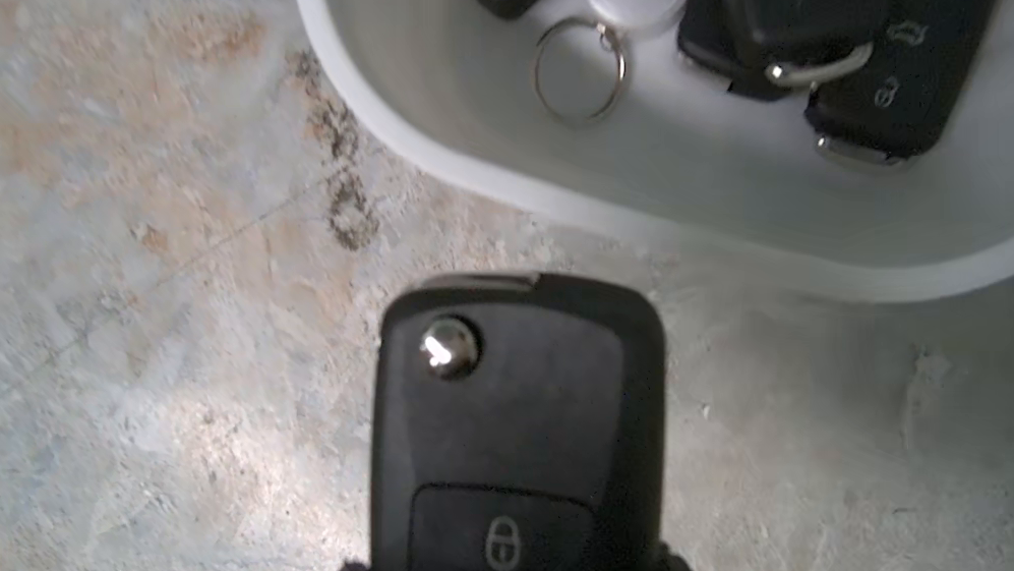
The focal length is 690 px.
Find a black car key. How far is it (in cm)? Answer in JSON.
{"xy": [521, 367], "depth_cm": 7.8}
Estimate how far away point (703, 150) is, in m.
0.188
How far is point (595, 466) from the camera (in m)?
0.078
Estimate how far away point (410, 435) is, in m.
0.080
